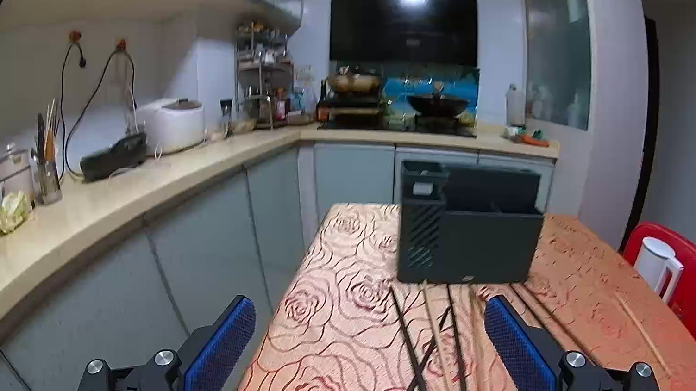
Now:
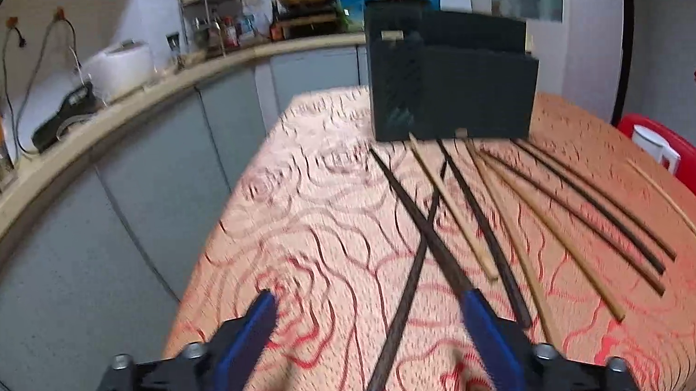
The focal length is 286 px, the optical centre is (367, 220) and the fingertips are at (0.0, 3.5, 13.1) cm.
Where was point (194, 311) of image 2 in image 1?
out of view
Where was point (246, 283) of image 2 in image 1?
[287, 390]
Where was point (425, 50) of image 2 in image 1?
[446, 213]
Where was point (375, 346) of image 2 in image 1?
out of view
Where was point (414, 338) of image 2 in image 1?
out of view
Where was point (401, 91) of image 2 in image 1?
[424, 239]
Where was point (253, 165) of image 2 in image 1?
[296, 285]
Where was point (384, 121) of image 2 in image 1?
[406, 263]
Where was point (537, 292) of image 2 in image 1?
out of view
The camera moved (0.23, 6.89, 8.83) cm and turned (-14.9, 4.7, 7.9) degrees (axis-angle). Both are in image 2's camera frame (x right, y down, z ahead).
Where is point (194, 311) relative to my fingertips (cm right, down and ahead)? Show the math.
Same point in image 1: out of view, so can't triangulate
Estimated depth ≈ 15.8 cm
Right of the camera ≈ -11.5 cm
Down from the camera ≈ 6.1 cm
From the fingertips = (right, down, depth) - fingertips = (-11.5, 6.1, 15.8) - (0.0, 3.5, 13.1) = (-11.5, 2.6, 2.7) cm
Between the fingers? no
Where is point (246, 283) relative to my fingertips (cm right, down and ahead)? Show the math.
Same point in image 1: (287, 390)
Lens distortion: noticeable, but triangulation still works here
Corrected for the turn = (287, 390) rotated by (14.9, -4.7, -7.9) degrees = (289, 313)
Shift in x = 289 - 246 = 43 px
Pixels from centre = 289 - 367 = -78 px
Depth = (focal length · move right - pixels from centre · move ahead) / shift = (286 · 0.23 - (-78) · 8.83) / 43 = (65.78 - (-688.74)) / 43 = 754.52 / 43 = 17.5 cm
Right of the camera ≈ -8.1 cm
Down from the camera ≈ 4.2 cm
From the fingertips = (right, down, depth) - fingertips = (-8.1, 4.2, 17.5) - (0.0, 3.5, 13.1) = (-8.1, 0.7, 4.4) cm
Between the fingers? no
